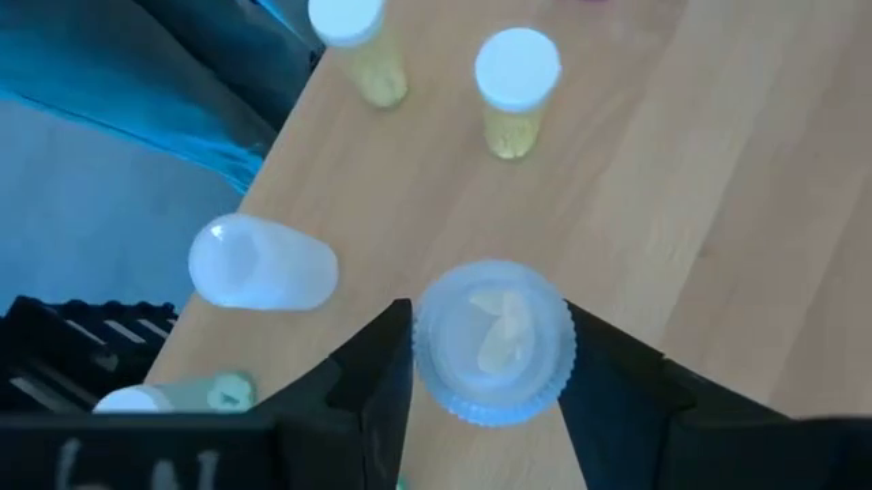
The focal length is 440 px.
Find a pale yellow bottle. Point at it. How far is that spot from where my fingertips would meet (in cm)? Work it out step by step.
Where the fingertips would meet: at (476, 314), depth ≈ 10.9 cm
Pale yellow bottle: at (519, 56), depth ≈ 13.9 cm
Ahead = object depth − fingertip depth = 13.9 − 10.9 = 3.0 cm
Right of the fingertips ≈ 1.7 cm
Down from the fingertips ≈ -7.7 cm
Total distance = √(ahead² + right² + down²) = √(3.0² + 1.7² + (-7.7)²) = 8.4 cm
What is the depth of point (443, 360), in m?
0.08
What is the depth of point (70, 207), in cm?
135.0
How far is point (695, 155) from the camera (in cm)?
18.8
